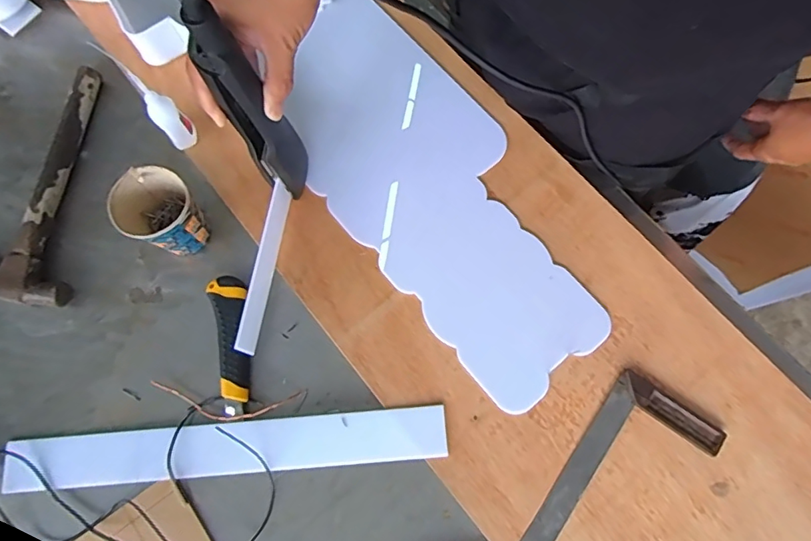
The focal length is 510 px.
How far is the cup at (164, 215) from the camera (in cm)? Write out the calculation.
Edge pixels: (107, 214), (203, 214)
Physical span ≈ 10.4 cm
Apparent span = 203 - 107 = 96 px
Distance = focal length · physical span / apparent span = 510 · 10.4 / 96 = 55.2 cm
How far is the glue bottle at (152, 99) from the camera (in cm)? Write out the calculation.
Edge pixels: (93, 42), (188, 148)
Physical span ≈ 15.1 cm
Apparent span = √((188 - 93)² + (148 - 42)²) = 142 px
Distance = focal length · physical span / apparent span = 510 · 15.1 / 142 = 54.2 cm
